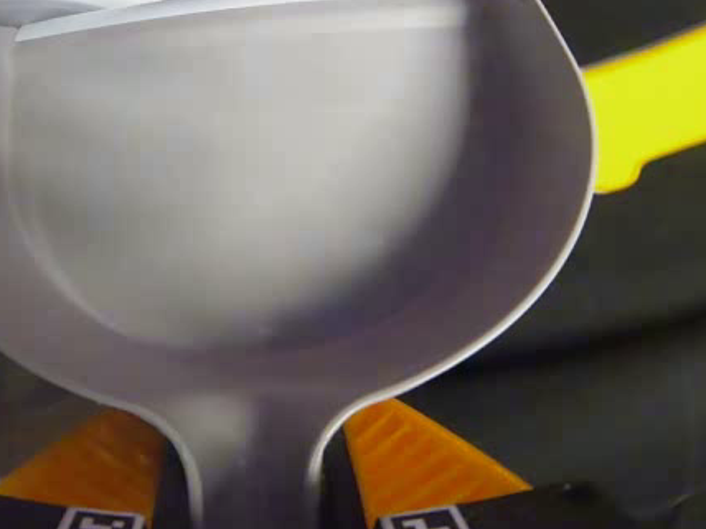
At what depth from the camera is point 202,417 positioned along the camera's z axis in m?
0.120

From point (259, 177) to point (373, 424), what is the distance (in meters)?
0.093

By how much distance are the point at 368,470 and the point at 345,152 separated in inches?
4.36

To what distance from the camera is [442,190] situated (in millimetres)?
172

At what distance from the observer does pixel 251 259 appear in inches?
6.47

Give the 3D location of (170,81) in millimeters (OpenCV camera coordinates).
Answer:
(-60, -68, 157)

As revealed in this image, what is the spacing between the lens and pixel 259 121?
163mm

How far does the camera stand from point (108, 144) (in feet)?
0.515

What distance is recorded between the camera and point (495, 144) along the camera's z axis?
17.0cm

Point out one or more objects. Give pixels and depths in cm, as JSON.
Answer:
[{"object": "grey plastic dustpan", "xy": [263, 187], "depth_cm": 16.5}]

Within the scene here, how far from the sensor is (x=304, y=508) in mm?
102

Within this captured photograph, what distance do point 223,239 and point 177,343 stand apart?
0.132 feet

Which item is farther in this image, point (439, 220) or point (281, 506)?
point (439, 220)

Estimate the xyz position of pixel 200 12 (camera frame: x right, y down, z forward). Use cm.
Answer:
(-5.0, -9.6, 15.3)

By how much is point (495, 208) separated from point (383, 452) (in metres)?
0.095

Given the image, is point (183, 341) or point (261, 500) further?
point (183, 341)

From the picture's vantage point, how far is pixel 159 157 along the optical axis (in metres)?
0.160

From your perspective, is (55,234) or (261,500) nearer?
(261,500)
